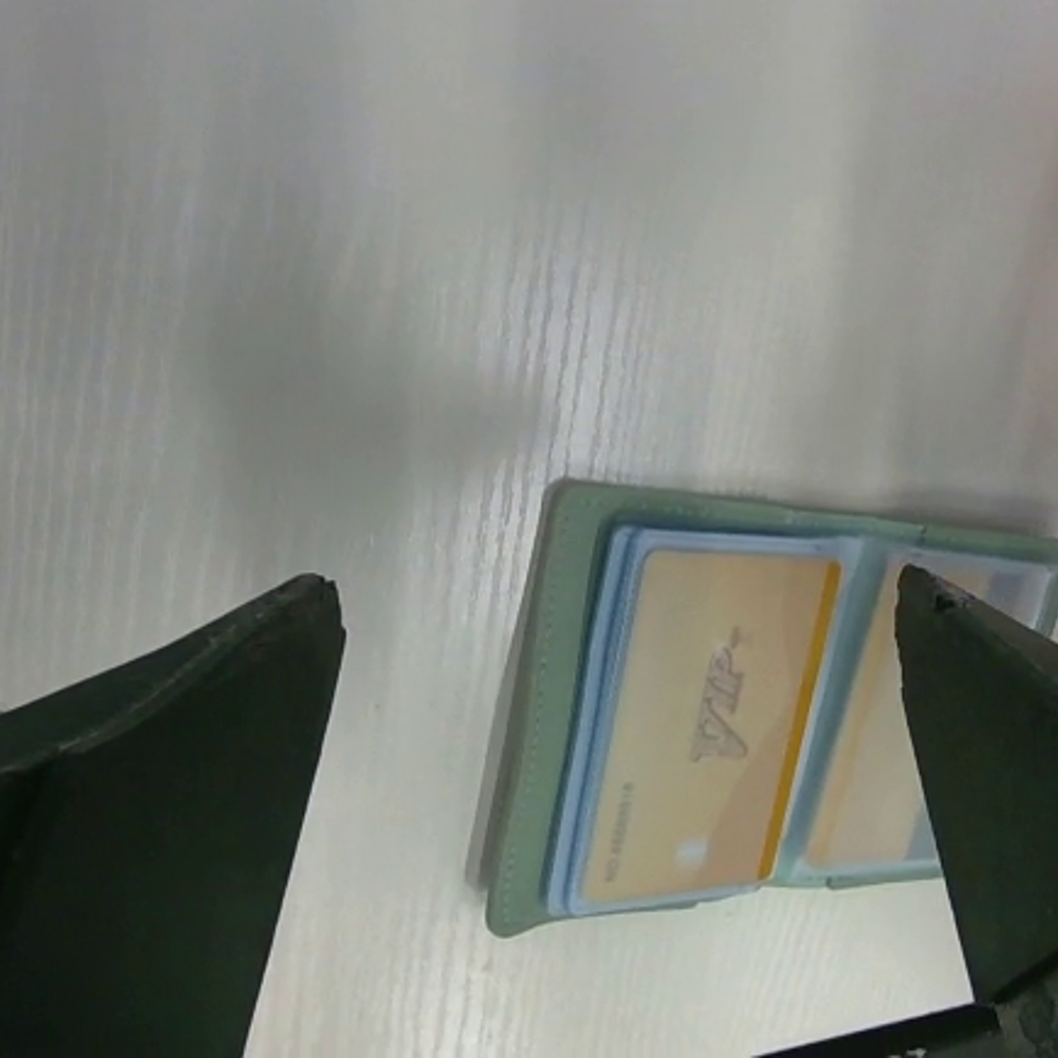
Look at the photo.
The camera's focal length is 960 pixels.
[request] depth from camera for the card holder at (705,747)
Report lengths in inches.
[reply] about 8.7 inches
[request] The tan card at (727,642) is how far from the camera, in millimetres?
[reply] about 219 millimetres
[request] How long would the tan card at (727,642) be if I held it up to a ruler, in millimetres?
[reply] about 84 millimetres
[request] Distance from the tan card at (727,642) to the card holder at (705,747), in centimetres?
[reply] about 2.6 centimetres
